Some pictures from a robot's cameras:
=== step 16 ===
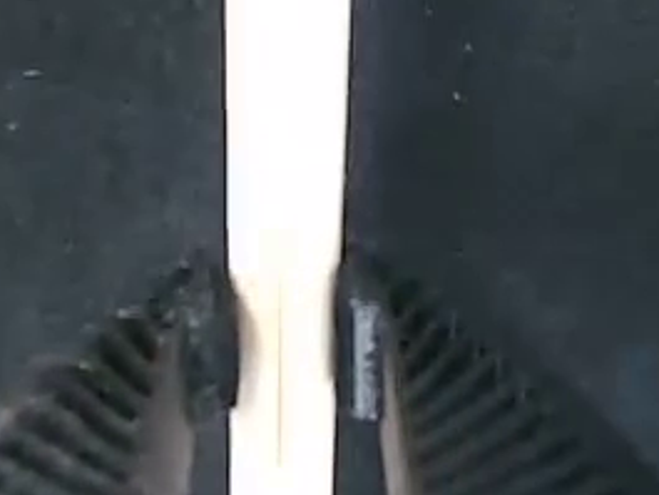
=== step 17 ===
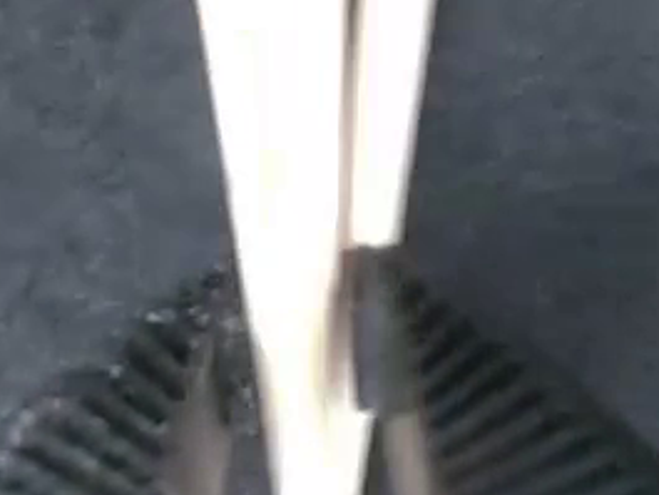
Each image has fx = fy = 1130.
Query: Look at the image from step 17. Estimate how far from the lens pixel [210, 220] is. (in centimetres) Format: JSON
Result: {"value_cm": 13.2}
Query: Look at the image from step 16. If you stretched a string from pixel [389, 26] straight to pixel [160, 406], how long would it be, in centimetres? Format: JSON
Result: {"value_cm": 6.2}
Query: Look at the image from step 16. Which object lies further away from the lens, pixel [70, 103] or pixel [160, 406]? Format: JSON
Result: {"value": "pixel [70, 103]"}
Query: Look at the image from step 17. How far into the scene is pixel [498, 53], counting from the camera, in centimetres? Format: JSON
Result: {"value_cm": 12.0}
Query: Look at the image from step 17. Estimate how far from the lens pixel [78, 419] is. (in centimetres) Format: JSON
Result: {"value_cm": 10.4}
